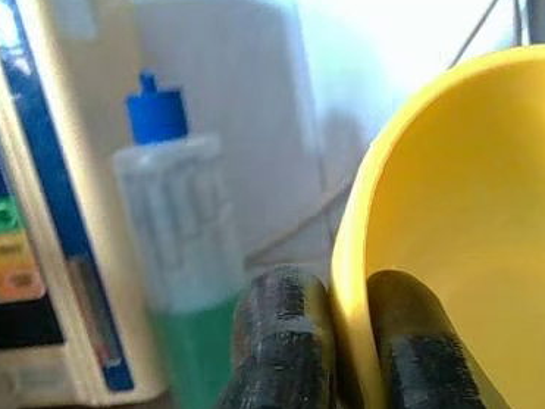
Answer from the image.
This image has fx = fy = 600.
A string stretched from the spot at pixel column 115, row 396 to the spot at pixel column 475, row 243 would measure 279 millimetres.
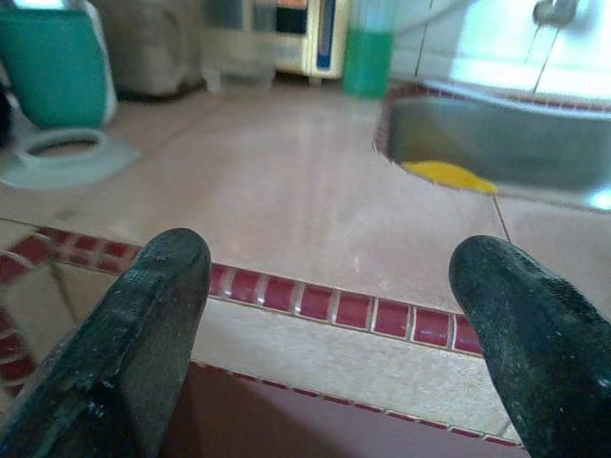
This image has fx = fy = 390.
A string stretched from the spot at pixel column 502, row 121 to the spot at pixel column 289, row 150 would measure 388 millimetres.
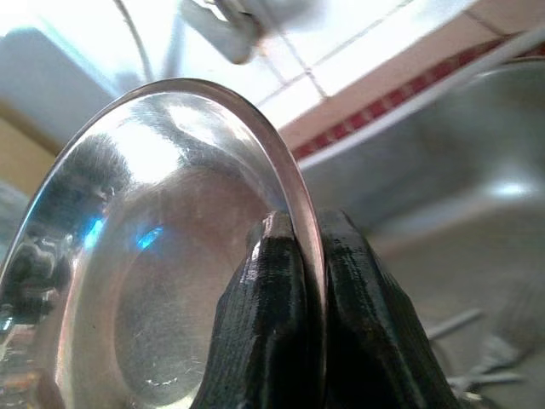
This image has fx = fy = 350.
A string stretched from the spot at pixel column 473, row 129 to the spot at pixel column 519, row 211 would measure 92 millimetres.
